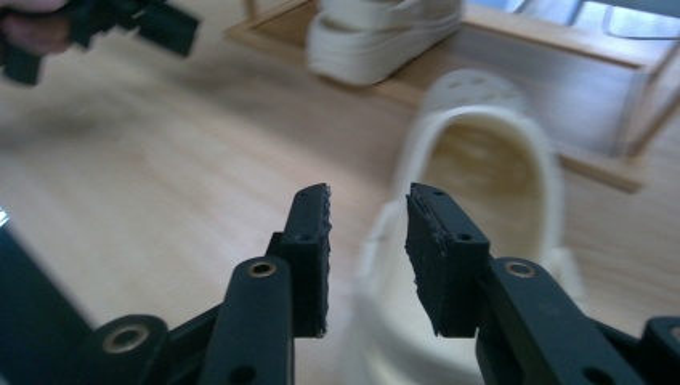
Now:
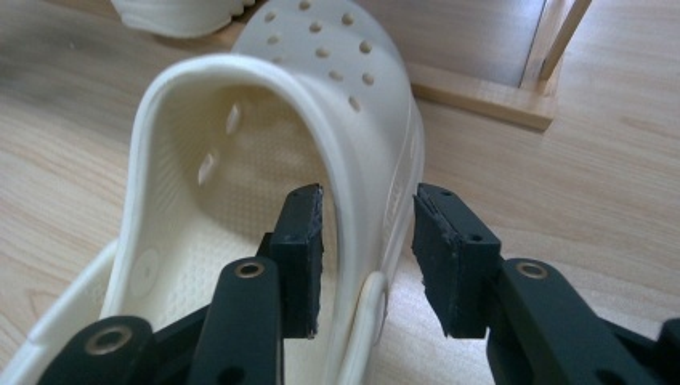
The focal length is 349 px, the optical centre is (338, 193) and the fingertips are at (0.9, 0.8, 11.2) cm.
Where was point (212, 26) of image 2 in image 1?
[374, 79]
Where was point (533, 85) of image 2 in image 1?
[623, 159]
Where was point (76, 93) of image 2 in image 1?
[267, 109]
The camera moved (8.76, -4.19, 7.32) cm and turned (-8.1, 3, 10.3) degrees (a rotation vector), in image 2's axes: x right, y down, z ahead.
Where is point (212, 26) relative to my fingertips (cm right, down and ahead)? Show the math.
Same point in image 1: (374, 79)
Lens distortion: small
With the camera's turn undone = (374, 79) rotated by (8.1, -3, -10.3) degrees = (331, 19)
Disparity in x = 331 - 212 = 119 px
Pixels from centre = 331 - 338 = -7 px
Depth = (focal length · move right - pixels from centre · move ahead) / disparity = (349 · 8.76 - (-7) · 7.32) / 119 = (3057.24 - (-51.24)) / 119 = 3108.48 / 119 = 26.1 cm
Right of the camera = (x - centre x) · depth / focal length = (212 - 338) · 26.1 / 349 = -9.4 cm
Down from the camera = (y - centre y) · depth / focal length = (26 - 193) · 26.1 / 349 = -12.5 cm
From the fingertips = (right, down, depth) - fingertips = (-9.4, -12.5, 26.1) - (0.9, 0.8, 11.2) = (-10.3, -13.3, 14.9) cm
Is that point where the fingertips would close? no
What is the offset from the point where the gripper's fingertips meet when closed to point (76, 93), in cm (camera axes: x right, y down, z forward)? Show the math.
Same point in image 1: (267, 109)
Lens distortion: small
With the camera's turn undone = (267, 109) rotated by (8.1, -3, -10.3) degrees = (225, 70)
Disparity in x = 225 - 76 = 149 px
Pixels from centre = 225 - 338 = -113 px
Depth = (focal length · move right - pixels from centre · move ahead) / disparity = (349 · 8.76 - (-113) · 7.32) / 149 = (3057.24 - (-827.16)) / 149 = 3884.4 / 149 = 26.1 cm
Right of the camera ≈ -19.8 cm
Down from the camera ≈ -7.5 cm
From the fingertips = (right, down, depth) - fingertips = (-19.8, -7.5, 26.1) - (0.9, 0.8, 11.2) = (-20.7, -8.3, 14.9) cm
Is that point where the fingertips would close? no
